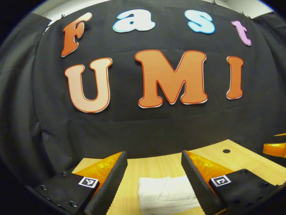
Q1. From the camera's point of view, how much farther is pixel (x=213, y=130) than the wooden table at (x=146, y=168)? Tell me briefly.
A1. Subtracting the depth of the wooden table at (x=146, y=168) from that of pixel (x=213, y=130) gives 10.9 cm.

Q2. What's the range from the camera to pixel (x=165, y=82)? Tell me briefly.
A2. Relative to the camera, pixel (x=165, y=82) sits at a depth of 45.7 cm.

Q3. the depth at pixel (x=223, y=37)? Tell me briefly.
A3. Along the camera's viewing axis, pixel (x=223, y=37) is 39.7 cm out.

